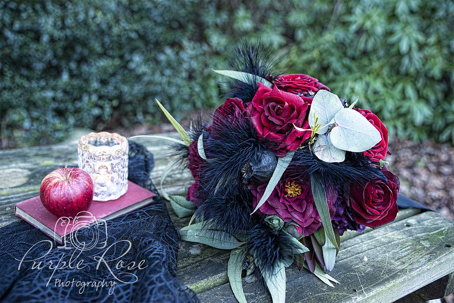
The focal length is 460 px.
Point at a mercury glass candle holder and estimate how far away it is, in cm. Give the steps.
Pixel: (105, 163)
Endpoints: (98, 132), (113, 200)
Span in pixels = sqrt((113 - 98)^2 + (200 - 132)^2) = 70 px
Real span ≈ 10.1 cm
Depth = focal length * real span / span in pixels = 460 * 10.1 / 70 = 66.4 cm
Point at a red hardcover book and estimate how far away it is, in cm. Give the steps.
Pixel: (83, 218)
Endpoints: (18, 216), (154, 196)
Span in pixels = sqrt((154 - 18)^2 + (216 - 196)^2) = 137 px
Real span ≈ 19.1 cm
Depth = focal length * real span / span in pixels = 460 * 19.1 / 137 = 64.1 cm
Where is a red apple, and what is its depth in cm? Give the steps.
Pixel: (67, 191)
Endpoints: (40, 198), (92, 185)
Span in pixels = sqrt((92 - 40)^2 + (198 - 185)^2) = 54 px
Real span ≈ 7.1 cm
Depth = focal length * real span / span in pixels = 460 * 7.1 / 54 = 60.5 cm
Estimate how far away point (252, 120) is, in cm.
54.9
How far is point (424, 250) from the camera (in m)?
0.66
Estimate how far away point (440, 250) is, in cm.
65.5
